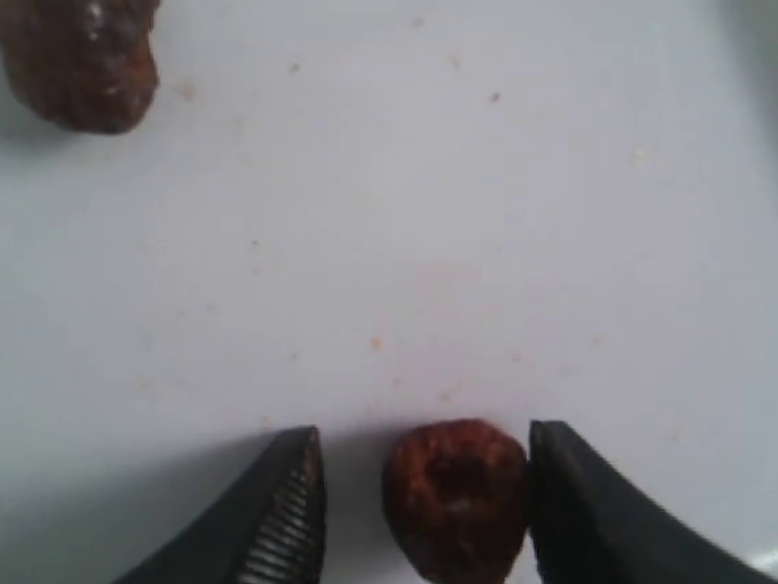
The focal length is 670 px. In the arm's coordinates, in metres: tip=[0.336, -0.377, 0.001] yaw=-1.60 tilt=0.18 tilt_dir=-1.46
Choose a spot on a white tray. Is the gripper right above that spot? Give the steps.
White tray: at (378, 217)
Where the gripper would land: (423, 474)
Gap right in the picture ≈ -0.006 m
Gap up in the picture ≈ 0.045 m
Picture right, in the arm's axes = (cos(yaw), sin(yaw)) = (cos(-1.60), sin(-1.60)) = (-0.029, -1.000)
Picture up, in the arm's axes = (-sin(yaw), cos(yaw)) = (1.000, -0.029)
Move = gap right × picture right + gap up × picture up = -0.006 × (-0.029, -1.000) + 0.045 × (1.000, -0.029) = (0.045, 0.005) m
Goal = tip + move = (0.336, -0.377) + (0.045, 0.005) = (0.381, -0.372) m
Length of the move = √(0.045² + 0.005²) = 0.045 m
Lined up (within 0.02 m)? 0.045 ≥ 0.02, so no
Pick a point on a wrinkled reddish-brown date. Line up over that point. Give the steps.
Wrinkled reddish-brown date: at (457, 477)
Where the gripper would land: (423, 474)
Gap right in the picture ≈ 0.003 m
Gap up in the picture ≈ 0.007 m
Picture right, in the arm's axes = (cos(yaw), sin(yaw)) = (cos(-1.60), sin(-1.60)) = (-0.029, -1.000)
Picture up, in the arm's axes = (-sin(yaw), cos(yaw)) = (1.000, -0.029)
Move = gap right × picture right + gap up × picture up = 0.003 × (-0.029, -1.000) + 0.007 × (1.000, -0.029) = (0.007, -0.003) m
Goal = tip + move = (0.336, -0.377) + (0.007, -0.003) = (0.343, -0.380) m
Length of the move = √(0.007² + (-0.003)²) = 0.008 m
Lined up to begin with (within 0.02 m)? 0.008 < 0.02, so yes
